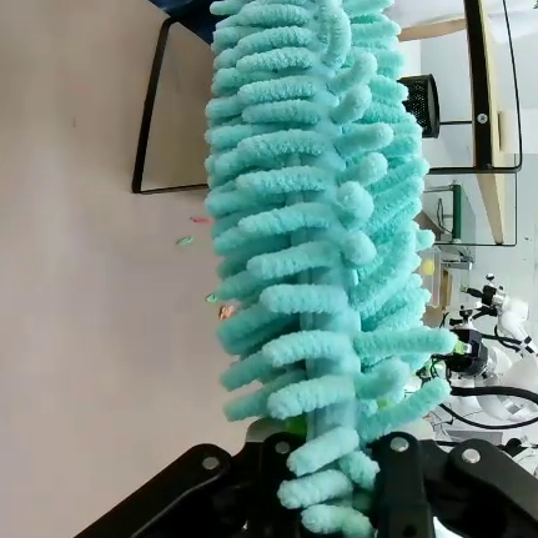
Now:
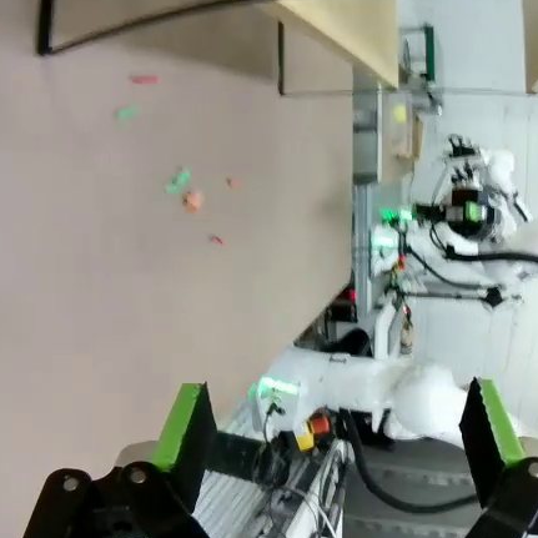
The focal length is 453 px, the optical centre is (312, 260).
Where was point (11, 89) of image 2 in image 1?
[114, 212]
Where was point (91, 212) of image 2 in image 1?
[153, 304]
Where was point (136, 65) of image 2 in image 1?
[195, 209]
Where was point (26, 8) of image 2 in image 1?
[128, 160]
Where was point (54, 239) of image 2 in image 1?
[126, 314]
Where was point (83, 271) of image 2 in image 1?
[141, 341]
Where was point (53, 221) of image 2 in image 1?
[128, 303]
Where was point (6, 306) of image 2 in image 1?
[88, 348]
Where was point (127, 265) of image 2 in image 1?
[172, 346]
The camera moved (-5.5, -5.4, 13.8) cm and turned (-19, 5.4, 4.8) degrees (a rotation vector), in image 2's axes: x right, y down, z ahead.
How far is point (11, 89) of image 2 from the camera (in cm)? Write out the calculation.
Same point in image 1: (114, 212)
Lens distortion: too large to triangulate
Depth ≈ 22.0 cm
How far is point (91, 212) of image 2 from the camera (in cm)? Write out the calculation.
Same point in image 1: (153, 304)
Lens distortion: too large to triangulate
Depth ≈ 30.2 cm
